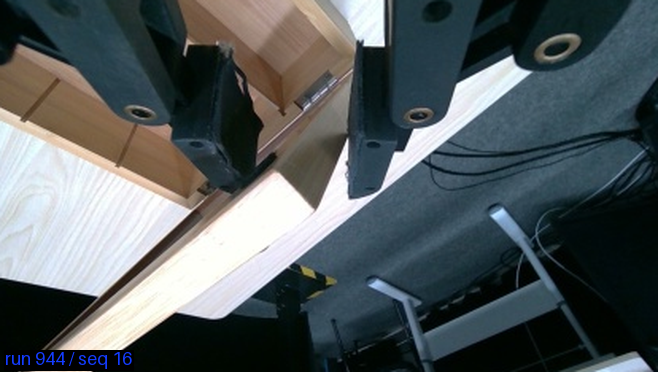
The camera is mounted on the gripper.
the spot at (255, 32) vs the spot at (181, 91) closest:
the spot at (181, 91)
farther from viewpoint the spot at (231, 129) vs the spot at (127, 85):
the spot at (231, 129)
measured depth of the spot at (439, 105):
67 millimeters
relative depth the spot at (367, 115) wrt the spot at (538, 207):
-1598 millimeters
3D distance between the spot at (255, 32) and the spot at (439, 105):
290 millimeters
